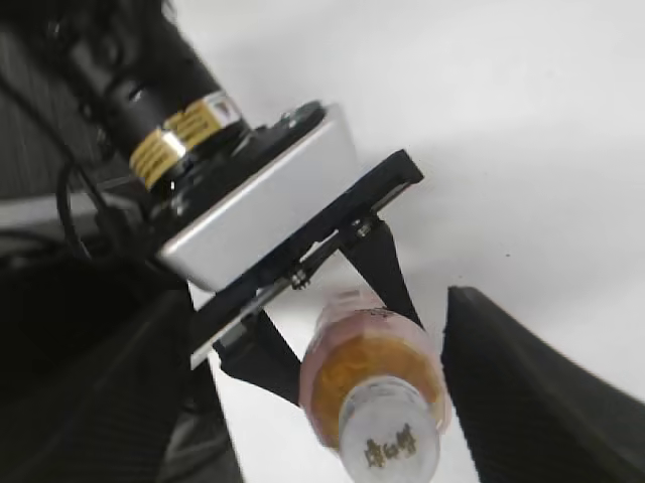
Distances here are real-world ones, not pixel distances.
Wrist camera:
spatial distance the spot at pixel (631, 244) to the spot at pixel (511, 221):
8.3 cm.
sensor-to-cap at (391, 440) distance:
14.4 cm.
the spot at pixel (55, 18) depth estimate:
19.6 cm.
depth reading for the spot at pixel (631, 244):
35.1 cm.
depth of the spot at pixel (271, 328):
25.0 cm.
the spot at pixel (278, 151) distance to camera:
15.4 cm.
